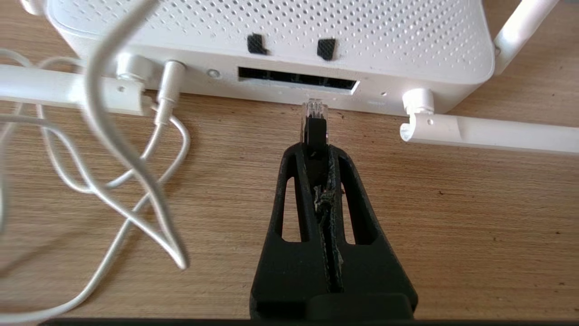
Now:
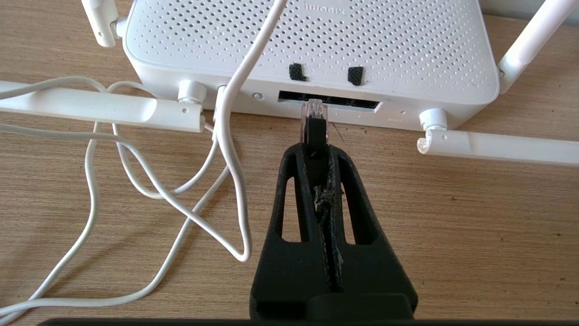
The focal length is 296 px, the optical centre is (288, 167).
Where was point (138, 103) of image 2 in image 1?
[65, 79]
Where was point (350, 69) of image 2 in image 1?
[320, 41]
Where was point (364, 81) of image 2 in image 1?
[337, 55]
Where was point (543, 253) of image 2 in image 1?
[540, 254]
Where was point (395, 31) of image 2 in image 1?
[375, 0]
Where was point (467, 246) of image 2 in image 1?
[455, 247]
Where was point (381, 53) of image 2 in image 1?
[357, 24]
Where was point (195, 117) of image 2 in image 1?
[134, 97]
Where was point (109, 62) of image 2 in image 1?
[46, 35]
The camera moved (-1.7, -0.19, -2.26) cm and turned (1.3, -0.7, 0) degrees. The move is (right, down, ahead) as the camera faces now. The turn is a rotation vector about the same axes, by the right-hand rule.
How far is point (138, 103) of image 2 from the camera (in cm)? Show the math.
Match in image 1: (65, 79)
Lens distortion: small
Without the rotation = (65, 79) rotated by (-1.3, 0.7, 0) degrees = (72, 87)
Disparity in x = 72 - 138 = -66 px
Pixels from centre = 72 - 288 = -216 px
Depth = (focal length * move right - pixels from centre * move ahead) / disparity = (296 * (-1.7) - (-216) * (-2.26)) / (-66) = (-503.2 - 488.16) / (-66) = -991.36 / (-66) = 15.0 cm
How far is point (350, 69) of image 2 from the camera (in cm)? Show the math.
Match in image 1: (320, 41)
Lens distortion: small
Without the rotation = (320, 41) rotated by (-1.3, 0.7, 0) degrees = (323, 49)
Disparity in x = 323 - 350 = -27 px
Pixels from centre = 323 - 288 = 35 px
Depth = (focal length * move right - pixels from centre * move ahead) / disparity = (296 * (-1.7) - 35 * (-2.26)) / (-27) = (-503.2 - (-79.1)) / (-27) = -424.1 / (-27) = 15.7 cm
